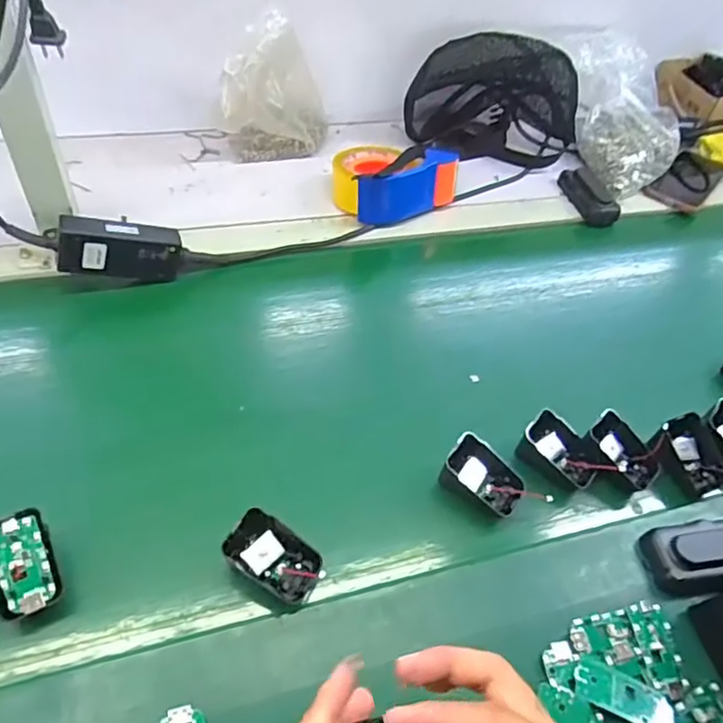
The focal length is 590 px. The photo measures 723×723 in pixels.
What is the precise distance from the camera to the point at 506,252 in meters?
0.85

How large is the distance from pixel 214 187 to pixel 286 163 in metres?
0.11

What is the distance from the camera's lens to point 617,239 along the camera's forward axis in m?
0.82

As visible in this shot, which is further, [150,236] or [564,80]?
[564,80]

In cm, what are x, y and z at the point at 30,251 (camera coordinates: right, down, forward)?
(-35.6, -11.8, 63.4)

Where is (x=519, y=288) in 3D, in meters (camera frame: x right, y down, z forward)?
(0.185, -0.085, 0.691)

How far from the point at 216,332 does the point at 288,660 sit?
0.48m

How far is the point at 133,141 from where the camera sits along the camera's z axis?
81.6cm

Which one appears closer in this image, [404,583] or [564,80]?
[404,583]

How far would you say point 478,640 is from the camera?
444 millimetres

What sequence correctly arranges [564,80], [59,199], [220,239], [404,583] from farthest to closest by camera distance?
1. [564,80]
2. [220,239]
3. [59,199]
4. [404,583]

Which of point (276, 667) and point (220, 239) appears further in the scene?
point (220, 239)

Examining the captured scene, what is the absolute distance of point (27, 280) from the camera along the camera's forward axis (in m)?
0.66

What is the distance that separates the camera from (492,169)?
84.9 centimetres

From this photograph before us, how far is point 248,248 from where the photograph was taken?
26.55 inches

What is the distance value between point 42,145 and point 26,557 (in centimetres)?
36.4

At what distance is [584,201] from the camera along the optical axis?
80.7cm

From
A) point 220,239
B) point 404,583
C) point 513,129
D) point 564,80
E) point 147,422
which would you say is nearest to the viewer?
point 404,583

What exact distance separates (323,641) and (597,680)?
7.61 inches

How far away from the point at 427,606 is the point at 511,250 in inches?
21.80

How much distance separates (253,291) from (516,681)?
60.0cm

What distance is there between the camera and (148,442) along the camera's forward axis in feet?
2.48

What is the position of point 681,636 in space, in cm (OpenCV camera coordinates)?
(24.1, 20.7, 44.5)
